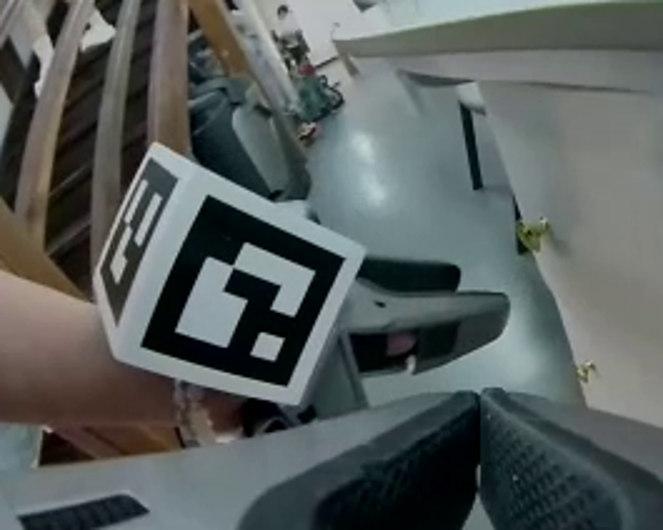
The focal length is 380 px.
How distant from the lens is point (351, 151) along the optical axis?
2.357 meters

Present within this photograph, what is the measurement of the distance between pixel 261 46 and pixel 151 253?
3.028 meters

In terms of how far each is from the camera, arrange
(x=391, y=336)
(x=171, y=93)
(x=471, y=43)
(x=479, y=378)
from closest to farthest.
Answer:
(x=471, y=43), (x=391, y=336), (x=479, y=378), (x=171, y=93)

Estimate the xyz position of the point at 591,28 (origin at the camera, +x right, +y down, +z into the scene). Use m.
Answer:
(0.040, -0.039, 0.044)

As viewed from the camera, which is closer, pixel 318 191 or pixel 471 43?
pixel 471 43

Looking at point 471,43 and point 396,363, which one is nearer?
point 471,43

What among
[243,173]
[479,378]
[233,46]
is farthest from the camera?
[233,46]

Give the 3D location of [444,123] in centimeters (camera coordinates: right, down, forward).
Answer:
(59.5, -78.6, 195.1)

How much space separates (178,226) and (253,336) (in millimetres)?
40

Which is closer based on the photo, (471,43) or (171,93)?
(471,43)

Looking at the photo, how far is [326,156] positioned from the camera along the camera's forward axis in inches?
99.44

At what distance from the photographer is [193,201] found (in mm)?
110

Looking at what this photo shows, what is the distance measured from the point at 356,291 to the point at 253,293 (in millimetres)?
59

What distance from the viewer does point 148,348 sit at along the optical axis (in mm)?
120

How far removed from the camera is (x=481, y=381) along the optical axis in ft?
2.788

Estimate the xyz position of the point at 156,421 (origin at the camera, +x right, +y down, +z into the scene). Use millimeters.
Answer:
(-84, 72, 182)

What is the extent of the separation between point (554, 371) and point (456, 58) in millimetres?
864

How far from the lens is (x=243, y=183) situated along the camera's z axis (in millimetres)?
1806

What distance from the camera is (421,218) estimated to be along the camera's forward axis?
1.415 meters

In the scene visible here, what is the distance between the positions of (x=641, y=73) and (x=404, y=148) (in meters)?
2.037

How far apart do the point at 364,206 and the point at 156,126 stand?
90.3 cm

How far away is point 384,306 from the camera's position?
170 mm

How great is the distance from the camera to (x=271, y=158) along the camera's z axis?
1914 mm
